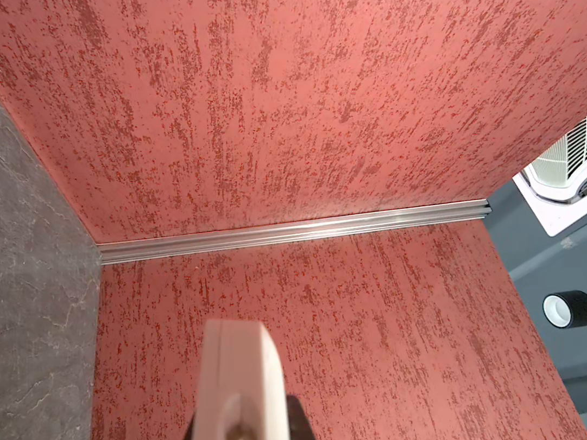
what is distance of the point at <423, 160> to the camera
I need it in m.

0.750 m

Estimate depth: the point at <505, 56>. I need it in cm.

55.2 cm

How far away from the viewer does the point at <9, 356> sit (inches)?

14.5 in

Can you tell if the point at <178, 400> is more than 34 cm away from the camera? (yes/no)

Yes

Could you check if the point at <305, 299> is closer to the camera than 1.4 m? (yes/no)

Yes

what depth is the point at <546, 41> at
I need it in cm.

54.5 cm

